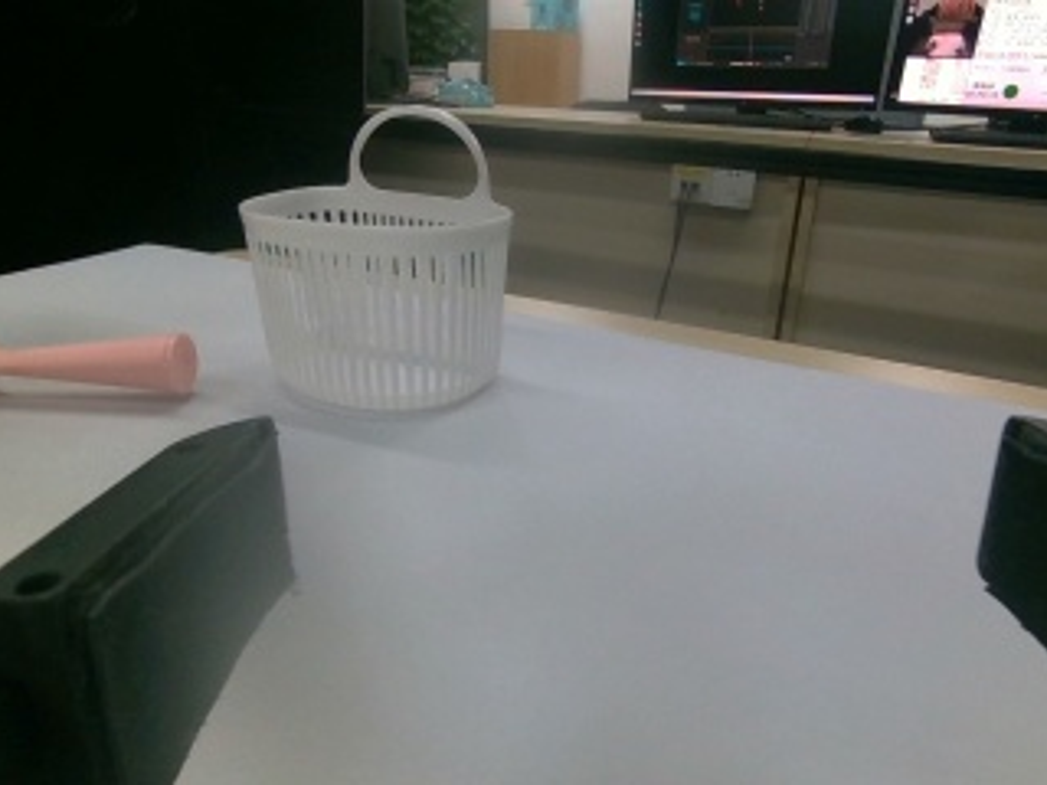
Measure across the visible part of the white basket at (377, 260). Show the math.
Actual span ≈ 12.9 cm
Edge pixels: (256, 289), (509, 238)
Apparent span = √((509 − 256)² + (289 − 238)²) = 258 px
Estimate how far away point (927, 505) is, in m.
0.295
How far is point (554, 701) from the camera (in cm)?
19.9
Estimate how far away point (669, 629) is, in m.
0.225
